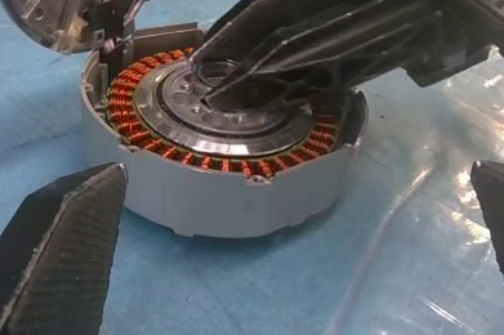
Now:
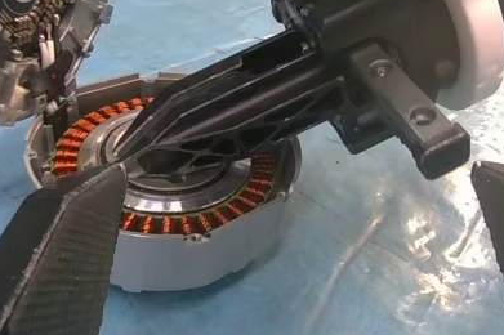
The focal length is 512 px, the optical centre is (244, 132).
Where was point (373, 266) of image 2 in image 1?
[423, 215]
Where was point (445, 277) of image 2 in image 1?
hidden
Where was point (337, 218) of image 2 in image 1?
[384, 168]
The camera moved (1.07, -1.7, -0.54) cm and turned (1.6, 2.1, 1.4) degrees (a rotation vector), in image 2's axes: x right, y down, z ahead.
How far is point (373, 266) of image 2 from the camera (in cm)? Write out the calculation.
Match in image 1: (423, 215)
Lens distortion: small
Without the rotation = (423, 215) rotated by (-1.6, -2.1, -1.4) degrees = (405, 224)
Shift in y = 224 - 266 = -42 px
Pixels from centre = 224 - 132 = 92 px
Depth = (focal length * move down - pixels from centre * move ahead) / shift = (512 * (-1.7) - 92 * (-0.54)) / (-42) = (-870.4 - (-49.68)) / (-42) = -820.72 / (-42) = 19.5 cm
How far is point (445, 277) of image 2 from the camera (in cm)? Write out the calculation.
Match in image 1: hidden, so can't triangulate
Depth by eye: about 19.4 cm
